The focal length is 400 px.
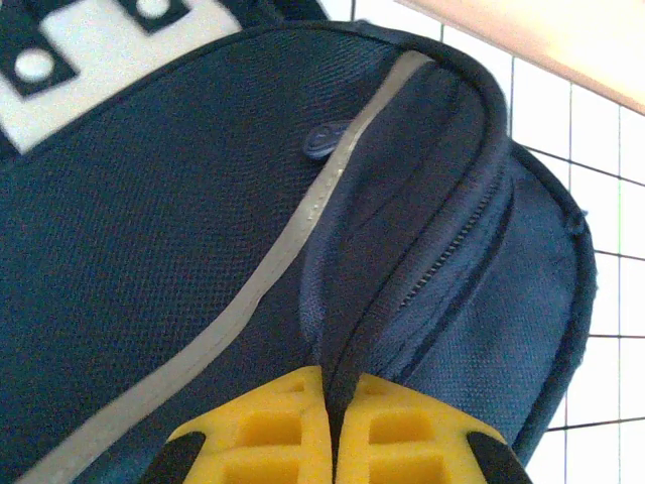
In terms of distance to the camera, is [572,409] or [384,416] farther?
[572,409]

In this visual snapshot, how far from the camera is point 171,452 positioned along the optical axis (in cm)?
5.9

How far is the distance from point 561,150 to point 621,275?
0.181 m

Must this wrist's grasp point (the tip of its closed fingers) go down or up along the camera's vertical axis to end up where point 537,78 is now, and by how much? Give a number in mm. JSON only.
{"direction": "up", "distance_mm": 222}

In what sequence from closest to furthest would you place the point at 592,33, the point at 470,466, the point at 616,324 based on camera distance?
the point at 470,466, the point at 592,33, the point at 616,324

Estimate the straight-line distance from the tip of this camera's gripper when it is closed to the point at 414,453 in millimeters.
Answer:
37

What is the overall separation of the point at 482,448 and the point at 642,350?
1.978ft

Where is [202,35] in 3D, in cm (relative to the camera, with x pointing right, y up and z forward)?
(-8.4, 14.8, 28.2)

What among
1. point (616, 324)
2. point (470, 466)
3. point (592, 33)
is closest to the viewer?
point (470, 466)

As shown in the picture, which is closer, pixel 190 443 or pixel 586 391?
pixel 190 443

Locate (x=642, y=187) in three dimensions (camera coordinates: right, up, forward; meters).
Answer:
(0.432, 0.077, 0.529)

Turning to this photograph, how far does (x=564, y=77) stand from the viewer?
1.569 ft

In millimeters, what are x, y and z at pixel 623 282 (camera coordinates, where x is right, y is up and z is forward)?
(381, -49, 497)

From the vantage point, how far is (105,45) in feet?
0.837

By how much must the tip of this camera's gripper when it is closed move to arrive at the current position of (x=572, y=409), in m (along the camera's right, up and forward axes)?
(0.281, -0.151, 0.348)

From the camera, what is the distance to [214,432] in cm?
6.4

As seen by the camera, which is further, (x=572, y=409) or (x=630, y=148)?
(x=630, y=148)

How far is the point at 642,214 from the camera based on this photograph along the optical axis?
1.724 ft

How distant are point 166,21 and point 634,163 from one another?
0.582 meters

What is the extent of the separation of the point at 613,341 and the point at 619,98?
31.3 cm

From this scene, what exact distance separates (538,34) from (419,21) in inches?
5.79

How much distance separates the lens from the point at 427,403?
0.072m

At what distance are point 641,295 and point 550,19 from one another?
36.6 centimetres

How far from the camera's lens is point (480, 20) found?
407mm

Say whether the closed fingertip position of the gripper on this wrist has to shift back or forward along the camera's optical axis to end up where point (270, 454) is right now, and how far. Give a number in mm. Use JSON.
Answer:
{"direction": "back", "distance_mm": 35}

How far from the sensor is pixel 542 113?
448 mm

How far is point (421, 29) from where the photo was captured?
37.8 cm
